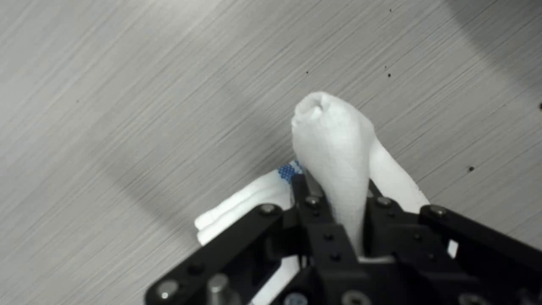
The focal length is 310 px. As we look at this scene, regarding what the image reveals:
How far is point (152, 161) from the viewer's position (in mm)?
209

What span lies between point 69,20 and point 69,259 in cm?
16.8

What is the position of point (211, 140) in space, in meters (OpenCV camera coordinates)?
(-0.040, -0.008, 0.205)

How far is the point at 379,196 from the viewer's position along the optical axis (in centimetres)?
13.7

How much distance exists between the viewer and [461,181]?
0.667 ft

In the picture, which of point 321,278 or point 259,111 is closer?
point 321,278

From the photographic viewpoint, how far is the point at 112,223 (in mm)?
223

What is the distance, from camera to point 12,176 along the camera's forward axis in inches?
8.39

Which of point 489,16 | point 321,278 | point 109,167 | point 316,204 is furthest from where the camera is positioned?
point 109,167

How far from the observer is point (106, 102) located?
19.8cm

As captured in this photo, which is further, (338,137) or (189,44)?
(189,44)

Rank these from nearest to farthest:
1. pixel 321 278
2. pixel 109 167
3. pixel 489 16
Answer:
pixel 321 278 < pixel 489 16 < pixel 109 167

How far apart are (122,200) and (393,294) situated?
0.192 metres

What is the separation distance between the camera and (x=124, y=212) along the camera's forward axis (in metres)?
0.221

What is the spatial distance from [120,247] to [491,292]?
228 mm

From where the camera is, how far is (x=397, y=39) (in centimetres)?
18.5

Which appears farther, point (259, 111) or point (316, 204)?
point (259, 111)

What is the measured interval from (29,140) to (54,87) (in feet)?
0.137

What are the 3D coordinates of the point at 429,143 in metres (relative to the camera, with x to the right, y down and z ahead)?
(0.101, -0.006, 0.199)

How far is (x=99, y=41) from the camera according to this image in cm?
18.7

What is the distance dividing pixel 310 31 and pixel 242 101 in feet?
0.193

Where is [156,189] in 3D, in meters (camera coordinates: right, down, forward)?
(-0.080, 0.025, 0.215)

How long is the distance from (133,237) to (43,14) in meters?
0.153
